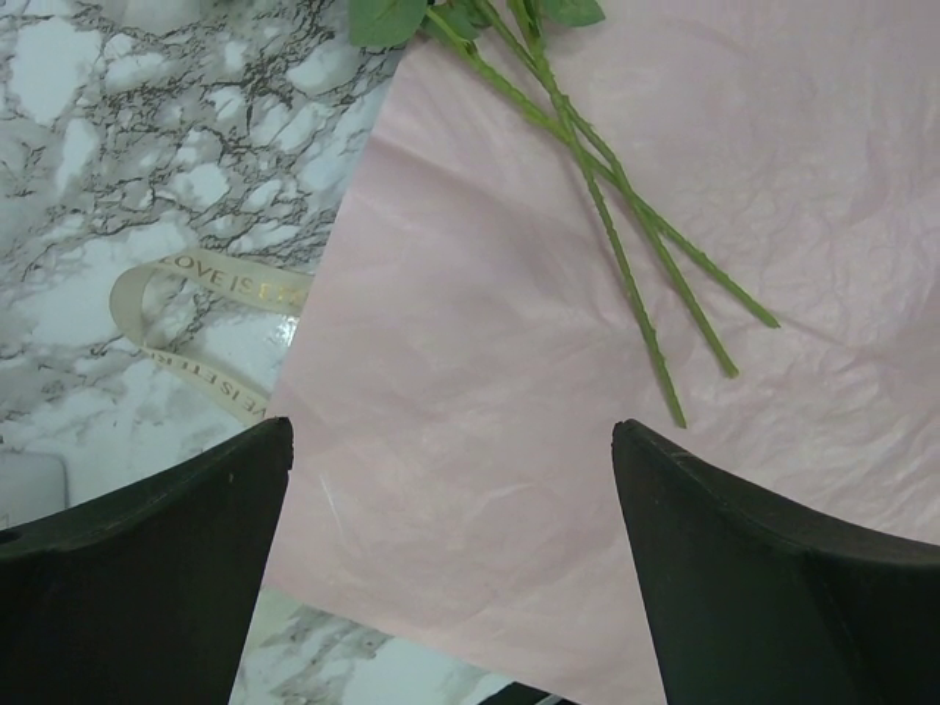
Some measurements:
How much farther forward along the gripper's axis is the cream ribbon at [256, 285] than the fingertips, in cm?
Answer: 15.9 cm
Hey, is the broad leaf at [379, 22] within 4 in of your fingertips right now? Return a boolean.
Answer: false
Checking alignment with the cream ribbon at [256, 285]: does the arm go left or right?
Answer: left
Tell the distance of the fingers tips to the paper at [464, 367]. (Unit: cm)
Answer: 18.7 cm
